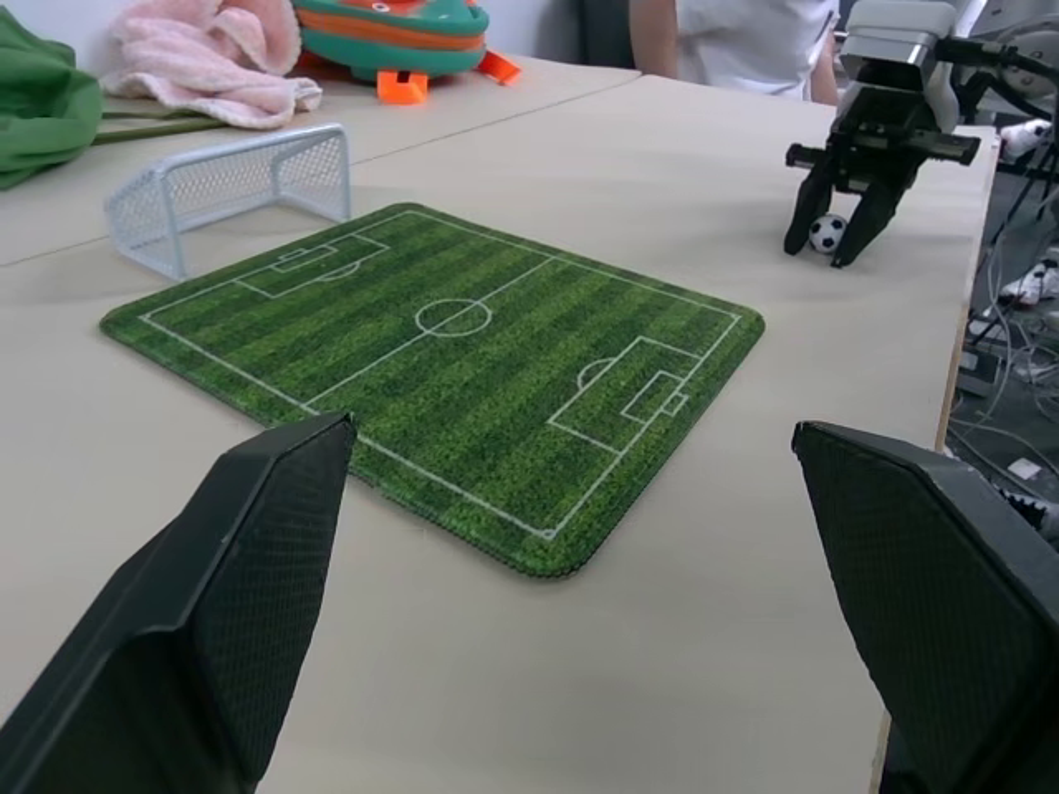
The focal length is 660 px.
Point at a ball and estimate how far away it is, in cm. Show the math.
Location: (831, 230)
Edges: (818, 252), (833, 213)
Size in pixels = sqrt((833 - 818)^2 + (252 - 213)^2) = 42 px
Physical size: about 2.4 cm
Distance = focal length * physical size / size in pixels = 660 * 2.4 / 42 = 37.7 cm
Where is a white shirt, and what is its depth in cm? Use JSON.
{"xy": [743, 25], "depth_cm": 109.7}
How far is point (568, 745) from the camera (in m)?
0.14
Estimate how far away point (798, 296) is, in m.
0.34
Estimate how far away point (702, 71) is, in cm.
117.7
